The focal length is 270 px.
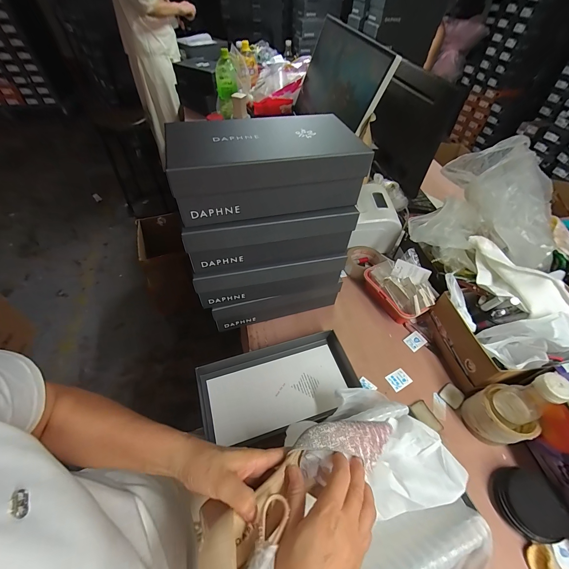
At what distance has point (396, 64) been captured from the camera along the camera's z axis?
64.3 cm

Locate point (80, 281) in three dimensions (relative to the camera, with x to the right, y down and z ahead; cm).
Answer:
(-113.3, -1.5, 151.1)

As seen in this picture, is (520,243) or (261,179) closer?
(261,179)

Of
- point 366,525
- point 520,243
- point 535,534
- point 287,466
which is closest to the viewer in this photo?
point 366,525

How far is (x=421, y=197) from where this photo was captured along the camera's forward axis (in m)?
0.961

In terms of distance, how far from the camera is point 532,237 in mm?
600

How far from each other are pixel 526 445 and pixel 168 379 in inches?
51.08

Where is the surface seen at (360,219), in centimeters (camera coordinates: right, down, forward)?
(19.8, -16.8, 70.4)

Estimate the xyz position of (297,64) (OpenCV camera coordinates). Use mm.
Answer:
(56, -945, 1167)

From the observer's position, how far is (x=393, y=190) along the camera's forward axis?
0.881 m

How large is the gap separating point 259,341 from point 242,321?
0.205 ft

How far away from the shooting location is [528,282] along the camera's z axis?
53.8 centimetres

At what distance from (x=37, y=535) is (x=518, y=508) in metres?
0.606

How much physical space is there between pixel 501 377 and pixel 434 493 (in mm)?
269

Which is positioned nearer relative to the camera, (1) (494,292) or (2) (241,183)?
(2) (241,183)

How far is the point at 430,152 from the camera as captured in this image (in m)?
0.801

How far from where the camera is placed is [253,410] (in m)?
0.530

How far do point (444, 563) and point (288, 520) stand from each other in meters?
0.227

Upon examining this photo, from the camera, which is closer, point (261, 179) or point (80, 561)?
point (80, 561)

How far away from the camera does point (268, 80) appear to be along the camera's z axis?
122.3 cm

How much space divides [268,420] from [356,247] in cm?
50.4

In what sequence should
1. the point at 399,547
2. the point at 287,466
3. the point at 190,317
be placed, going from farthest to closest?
the point at 190,317 > the point at 399,547 > the point at 287,466

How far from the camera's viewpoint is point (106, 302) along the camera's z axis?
4.770ft
